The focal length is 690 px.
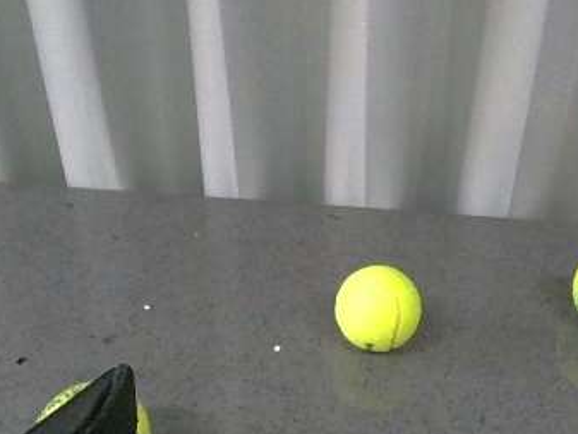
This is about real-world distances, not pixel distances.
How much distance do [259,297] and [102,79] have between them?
0.302 m

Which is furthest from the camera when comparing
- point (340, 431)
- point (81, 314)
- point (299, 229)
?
point (299, 229)

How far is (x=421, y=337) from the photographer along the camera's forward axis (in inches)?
22.01

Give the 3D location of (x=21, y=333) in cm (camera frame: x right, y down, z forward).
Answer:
(-21.5, 9.4, 56.5)

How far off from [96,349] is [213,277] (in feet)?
0.430

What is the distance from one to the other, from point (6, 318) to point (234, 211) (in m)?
0.257

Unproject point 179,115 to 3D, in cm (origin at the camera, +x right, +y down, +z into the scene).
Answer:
(-11.9, -11.0, 76.9)

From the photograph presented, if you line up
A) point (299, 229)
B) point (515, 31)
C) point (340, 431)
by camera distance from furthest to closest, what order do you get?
point (299, 229)
point (515, 31)
point (340, 431)

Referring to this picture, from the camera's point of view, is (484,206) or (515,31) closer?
(515,31)

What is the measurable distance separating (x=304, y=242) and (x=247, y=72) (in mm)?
183

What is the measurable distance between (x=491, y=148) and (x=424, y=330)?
0.240 meters

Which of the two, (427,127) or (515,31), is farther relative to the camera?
(427,127)

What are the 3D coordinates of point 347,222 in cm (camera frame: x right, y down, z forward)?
(6.3, 0.6, 73.1)

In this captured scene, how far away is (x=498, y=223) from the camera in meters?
0.729

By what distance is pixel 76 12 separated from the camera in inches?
27.65

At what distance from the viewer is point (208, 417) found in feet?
1.577

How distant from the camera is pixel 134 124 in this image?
2.567 ft

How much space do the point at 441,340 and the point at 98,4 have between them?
0.466m

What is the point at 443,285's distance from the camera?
62.6 centimetres

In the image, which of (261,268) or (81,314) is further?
(261,268)

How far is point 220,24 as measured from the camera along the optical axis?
682mm

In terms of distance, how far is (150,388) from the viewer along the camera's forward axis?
1.660 ft

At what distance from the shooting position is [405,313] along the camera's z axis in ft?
1.682
